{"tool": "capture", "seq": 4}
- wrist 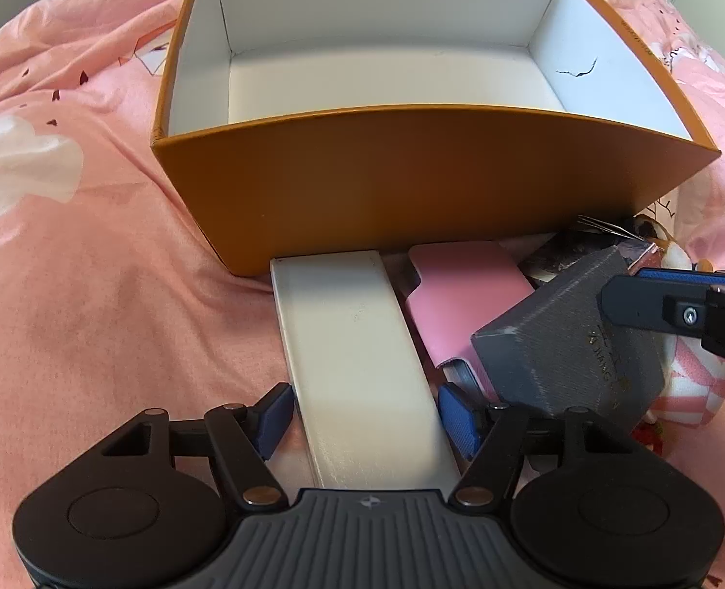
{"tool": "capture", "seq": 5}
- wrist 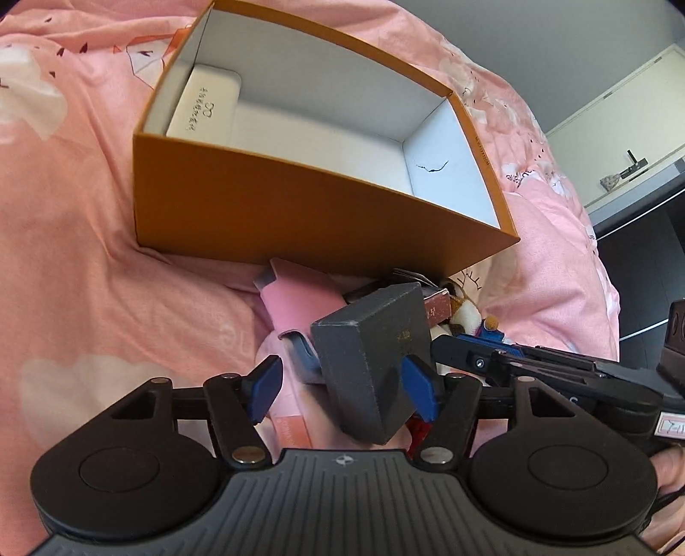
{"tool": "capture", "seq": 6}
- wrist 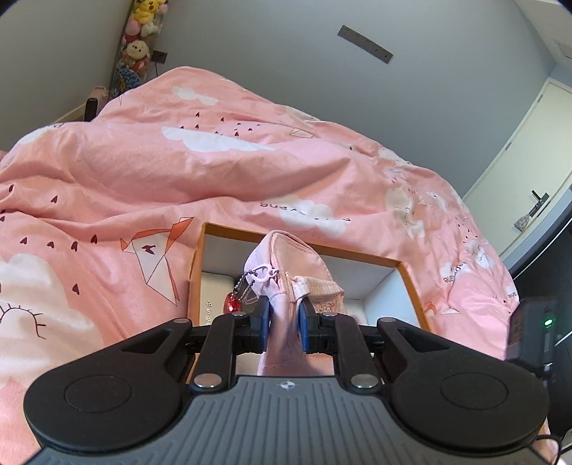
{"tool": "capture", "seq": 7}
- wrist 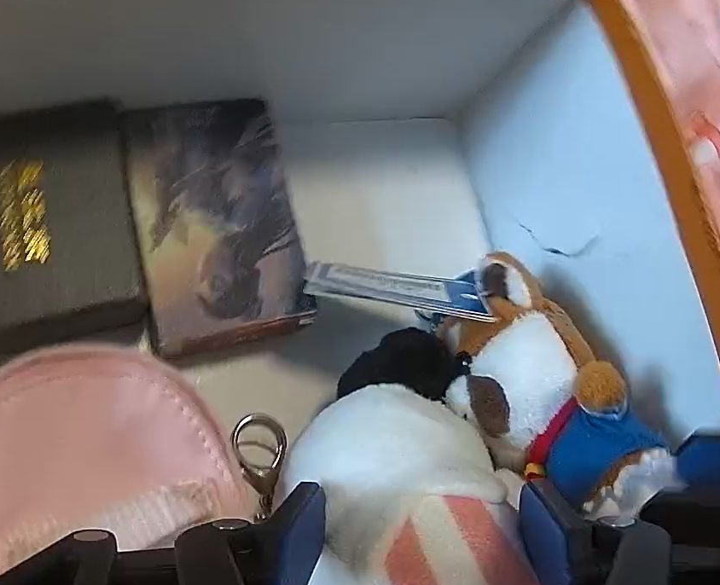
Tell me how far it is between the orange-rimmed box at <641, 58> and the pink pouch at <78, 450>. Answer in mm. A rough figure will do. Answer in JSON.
{"answer_mm": 216}
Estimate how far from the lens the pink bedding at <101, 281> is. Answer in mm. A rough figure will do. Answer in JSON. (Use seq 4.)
{"answer_mm": 135}
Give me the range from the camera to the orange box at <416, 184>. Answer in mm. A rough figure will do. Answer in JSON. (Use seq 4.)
{"answer_mm": 140}
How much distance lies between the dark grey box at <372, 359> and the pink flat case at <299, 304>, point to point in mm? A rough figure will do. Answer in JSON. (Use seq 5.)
{"answer_mm": 85}
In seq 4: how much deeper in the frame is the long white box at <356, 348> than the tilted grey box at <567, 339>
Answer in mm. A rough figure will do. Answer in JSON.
{"answer_mm": 50}
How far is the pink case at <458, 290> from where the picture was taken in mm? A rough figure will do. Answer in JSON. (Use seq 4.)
{"answer_mm": 174}
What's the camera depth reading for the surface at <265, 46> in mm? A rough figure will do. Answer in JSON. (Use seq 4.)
{"answer_mm": 250}
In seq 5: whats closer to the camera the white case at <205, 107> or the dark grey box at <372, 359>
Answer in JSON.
{"answer": "dark grey box"}
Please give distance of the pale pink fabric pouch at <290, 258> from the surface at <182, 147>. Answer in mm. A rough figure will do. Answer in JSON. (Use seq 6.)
{"answer_mm": 340}
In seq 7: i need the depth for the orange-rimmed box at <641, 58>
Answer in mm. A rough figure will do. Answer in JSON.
{"answer_mm": 199}
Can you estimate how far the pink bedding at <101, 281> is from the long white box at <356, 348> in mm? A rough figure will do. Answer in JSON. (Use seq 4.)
{"answer_mm": 124}
